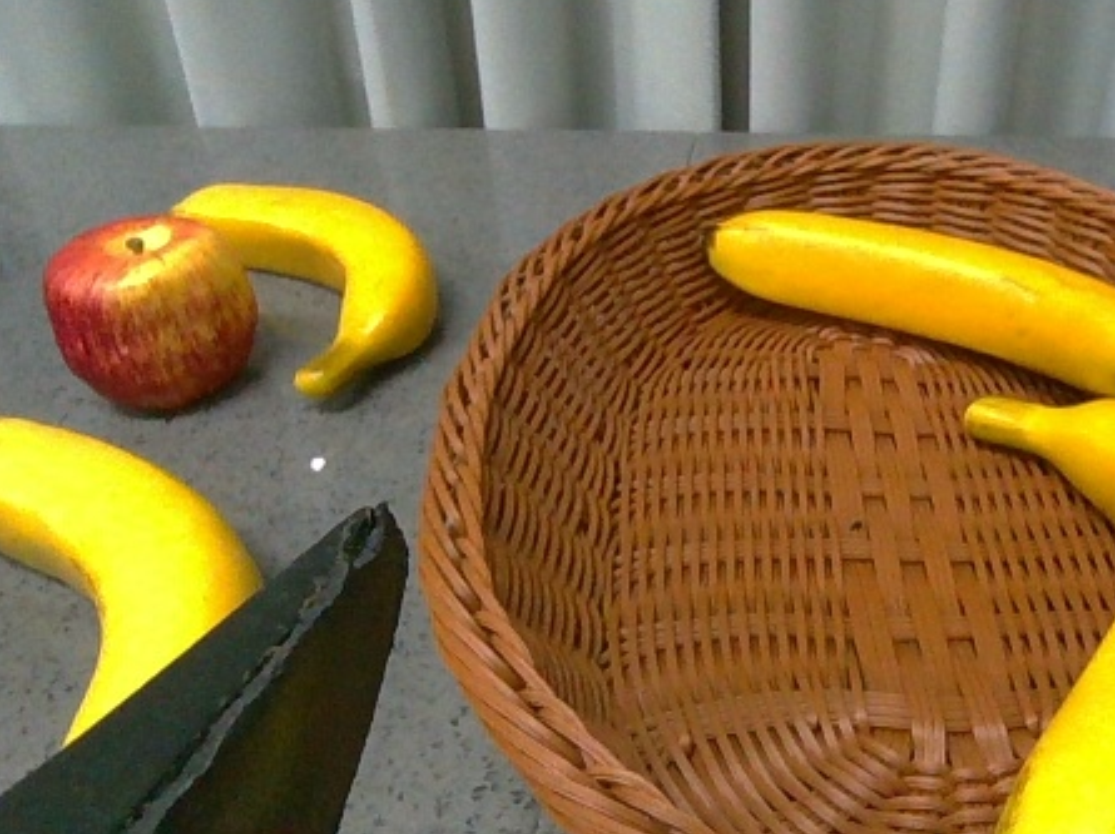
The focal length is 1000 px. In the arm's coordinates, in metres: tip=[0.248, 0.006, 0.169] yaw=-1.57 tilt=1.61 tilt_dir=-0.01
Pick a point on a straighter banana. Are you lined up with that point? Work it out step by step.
Straighter banana: pixel (945, 296)
Going straight down, the gripper lands: below the image
Error right in the image ≈ 0.082 m
Error up in the image ≈ 0.250 m
Image right, in the arm's axes = (cos(yaw), sin(yaw)) = (cos(-1.57), sin(-1.57)) = (0.001, -1.000)
Image up, in the arm's axes = (-sin(yaw), cos(yaw)) = (1.000, 0.001)
Move = error right × image right + error up × image up = 0.082 × (0.001, -1.000) + 0.250 × (1.000, 0.001) = (0.250, -0.082) m
New position = tip + move = (0.248, 0.006) + (0.250, -0.082) = (0.498, -0.076) m
Distance to move = √(0.250² + (-0.082)²) = 0.263 m
Lined up (within 0.02 m)? 0.263 ≥ 0.02, so no
